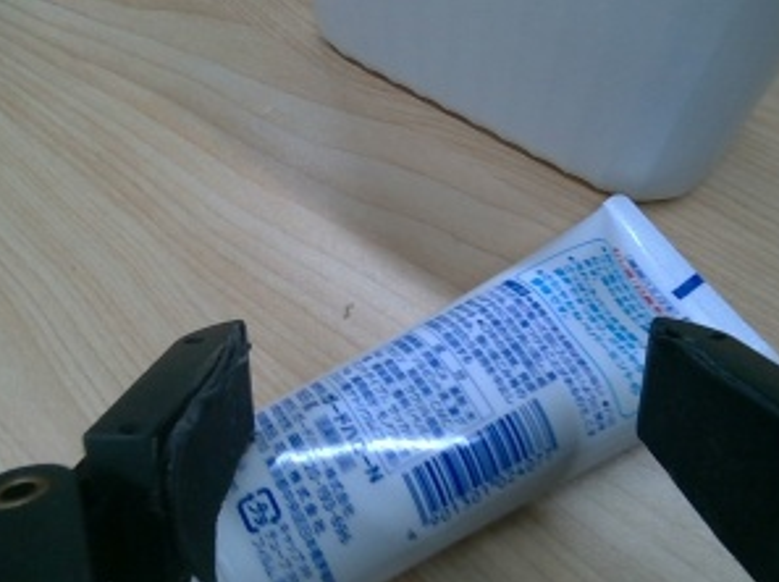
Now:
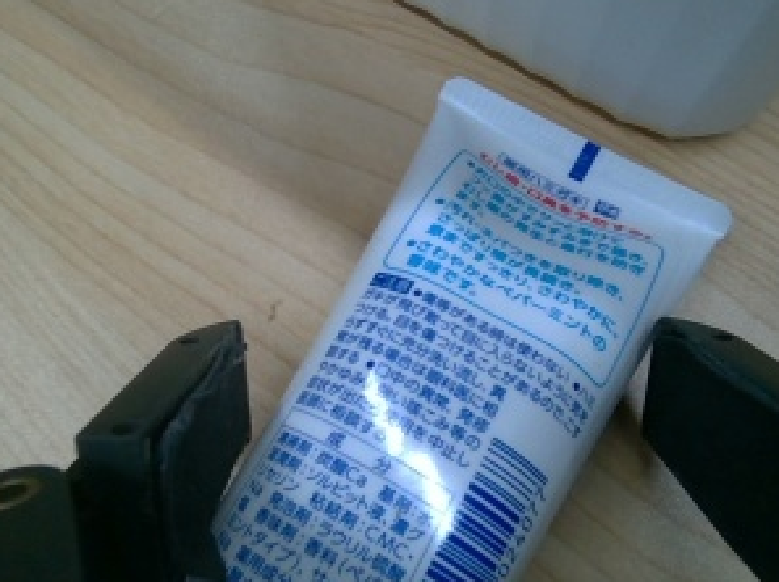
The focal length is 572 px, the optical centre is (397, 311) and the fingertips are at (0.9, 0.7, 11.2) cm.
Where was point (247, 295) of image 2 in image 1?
[328, 300]
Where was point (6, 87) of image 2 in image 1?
[157, 158]
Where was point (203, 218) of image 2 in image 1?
[296, 248]
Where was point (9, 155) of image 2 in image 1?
[157, 203]
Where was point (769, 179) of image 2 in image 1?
[709, 231]
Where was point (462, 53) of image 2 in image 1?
[485, 143]
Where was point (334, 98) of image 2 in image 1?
[393, 170]
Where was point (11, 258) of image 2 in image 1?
[156, 271]
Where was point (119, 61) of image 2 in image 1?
[238, 143]
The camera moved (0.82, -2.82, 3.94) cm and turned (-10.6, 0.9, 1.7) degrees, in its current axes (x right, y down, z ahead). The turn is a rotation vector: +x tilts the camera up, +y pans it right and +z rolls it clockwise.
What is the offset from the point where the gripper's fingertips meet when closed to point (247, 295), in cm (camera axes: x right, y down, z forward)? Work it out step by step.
In image 1: (328, 300)
Lens distortion: small
Corrected for the turn = (328, 300) rotated by (10.6, -0.9, -1.7) degrees = (315, 195)
Disparity in y = 195 − 295 = -100 px
Pixels from centre = 195 − 311 = -116 px
Depth = (focal length × move down − pixels from centre × move ahead) / disparity = (572 × (-2.82) − (-116) × 3.94) / (-100) = (-1613.04 − (-457.04)) / (-100) = -1156 / (-100) = 11.6 cm
Right of the camera = (x − centre x) × depth / focal length = (247 − 397) × 11.6 / 572 = -3.0 cm
Down from the camera = (y − centre y) × depth / focal length = (295 − 311) × 11.6 / 572 = -0.3 cm
From the fingertips = (right, down, depth) − fingertips = (-3.0, -0.3, 11.6) − (0.9, 0.7, 11.2) = (-3.9, -1.0, 0.4) cm
Is that point where the fingertips would close? maybe
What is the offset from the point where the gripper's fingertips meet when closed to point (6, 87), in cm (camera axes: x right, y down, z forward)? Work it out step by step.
In image 1: (157, 158)
Lens distortion: small
Corrected for the turn = (157, 158) rotated by (10.6, -0.9, -1.7) degrees = (123, 44)
Disparity in x = 123 − 6 = 117 px
Pixels from centre = 123 − 397 = -274 px
Depth = (focal length × move right − pixels from centre × move ahead) / disparity = (572 × 0.82 − (-274) × 3.94) / 117 = (469.04 − (-1079.56)) / 117 = 1548.6 / 117 = 13.2 cm
Right of the camera = (x − centre x) × depth / focal length = (6 − 397) × 13.2 / 572 = -9.0 cm
Down from the camera = (y − centre y) × depth / focal length = (87 − 311) × 13.2 / 572 = -5.2 cm
From the fingertips = (right, down, depth) − fingertips = (-9.0, -5.2, 13.2) − (0.9, 0.7, 11.2) = (-9.9, -5.9, 2.0) cm
Is that point where the fingertips would close? no
